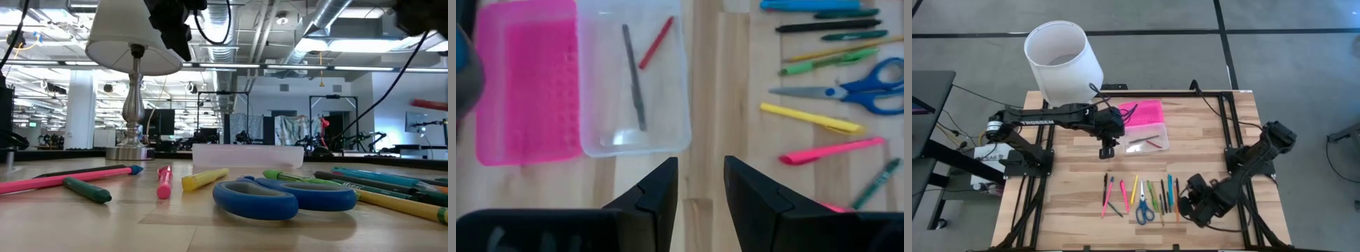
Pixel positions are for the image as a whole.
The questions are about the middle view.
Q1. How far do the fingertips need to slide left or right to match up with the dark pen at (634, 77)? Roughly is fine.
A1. 8 centimeters left

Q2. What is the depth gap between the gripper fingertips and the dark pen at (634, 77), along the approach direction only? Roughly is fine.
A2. 22 centimeters

